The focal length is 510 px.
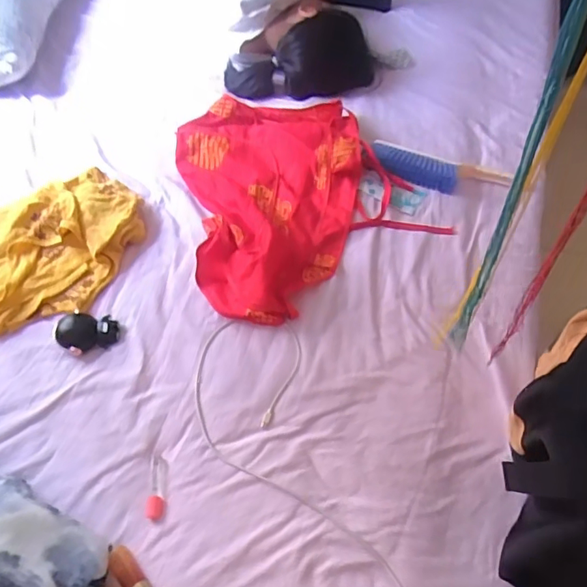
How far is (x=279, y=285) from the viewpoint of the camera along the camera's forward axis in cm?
83.1

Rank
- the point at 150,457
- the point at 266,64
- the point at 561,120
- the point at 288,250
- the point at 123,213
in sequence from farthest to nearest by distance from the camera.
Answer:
the point at 266,64 > the point at 123,213 > the point at 288,250 > the point at 150,457 > the point at 561,120

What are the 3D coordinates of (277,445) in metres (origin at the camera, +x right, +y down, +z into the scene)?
(-0.023, 0.224, 0.736)

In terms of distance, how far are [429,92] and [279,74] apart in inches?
13.23

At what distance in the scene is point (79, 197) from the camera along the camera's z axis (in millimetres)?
983

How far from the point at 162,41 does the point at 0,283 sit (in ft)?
2.329

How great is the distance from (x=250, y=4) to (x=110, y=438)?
921 millimetres

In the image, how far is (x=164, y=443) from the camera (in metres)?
0.749

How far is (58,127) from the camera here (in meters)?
1.164

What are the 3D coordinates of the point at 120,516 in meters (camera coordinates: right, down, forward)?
(-0.233, 0.305, 0.689)

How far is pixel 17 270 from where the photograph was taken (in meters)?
0.900

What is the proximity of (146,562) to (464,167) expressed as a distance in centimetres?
87.2

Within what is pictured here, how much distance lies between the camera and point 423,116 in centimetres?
111.7

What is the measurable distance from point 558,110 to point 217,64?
990 millimetres

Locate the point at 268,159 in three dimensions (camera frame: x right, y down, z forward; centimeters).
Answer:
(-4.7, -26.2, 102.4)

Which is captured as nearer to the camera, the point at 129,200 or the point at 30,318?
the point at 30,318

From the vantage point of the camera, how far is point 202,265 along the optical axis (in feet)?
2.822

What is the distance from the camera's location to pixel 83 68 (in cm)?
126.9

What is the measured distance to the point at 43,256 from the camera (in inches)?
36.76

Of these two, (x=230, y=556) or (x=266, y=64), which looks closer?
(x=230, y=556)

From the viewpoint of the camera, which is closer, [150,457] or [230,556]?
[230,556]

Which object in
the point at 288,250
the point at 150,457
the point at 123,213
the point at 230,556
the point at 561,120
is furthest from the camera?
the point at 123,213

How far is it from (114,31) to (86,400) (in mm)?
983
